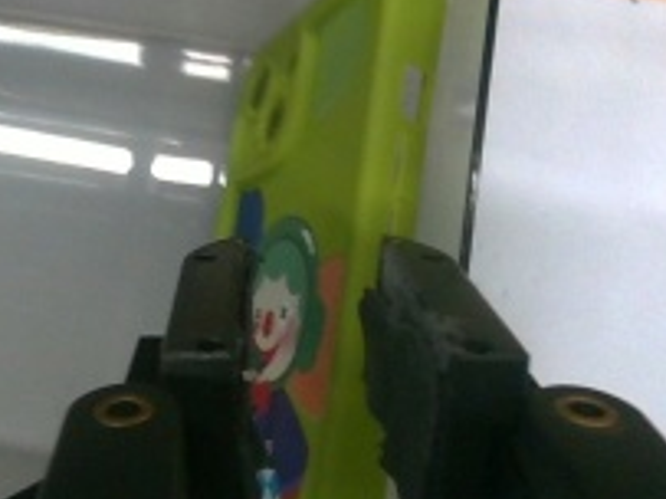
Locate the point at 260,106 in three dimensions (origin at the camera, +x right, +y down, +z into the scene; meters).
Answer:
(-0.020, -0.038, 0.188)

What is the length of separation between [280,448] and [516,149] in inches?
4.98

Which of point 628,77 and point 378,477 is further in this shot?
point 628,77

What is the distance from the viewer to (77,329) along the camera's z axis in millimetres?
193

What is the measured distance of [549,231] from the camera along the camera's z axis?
216mm

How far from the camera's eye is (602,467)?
0.066 metres

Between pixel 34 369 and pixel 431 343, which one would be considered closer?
pixel 431 343

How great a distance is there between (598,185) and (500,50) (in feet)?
0.163

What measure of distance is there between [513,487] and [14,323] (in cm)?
15.7

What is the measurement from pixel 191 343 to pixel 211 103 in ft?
0.478

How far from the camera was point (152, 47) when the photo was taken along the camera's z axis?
212 mm

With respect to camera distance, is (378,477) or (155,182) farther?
(155,182)

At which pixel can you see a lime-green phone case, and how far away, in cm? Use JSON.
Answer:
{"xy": [336, 116], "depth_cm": 14.1}

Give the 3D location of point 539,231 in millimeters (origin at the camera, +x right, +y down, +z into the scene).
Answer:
(59, -5, 216)

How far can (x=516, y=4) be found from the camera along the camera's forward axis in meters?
0.230

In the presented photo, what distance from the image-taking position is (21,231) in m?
0.196

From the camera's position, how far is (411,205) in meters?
0.117

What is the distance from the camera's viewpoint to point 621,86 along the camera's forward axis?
0.749ft
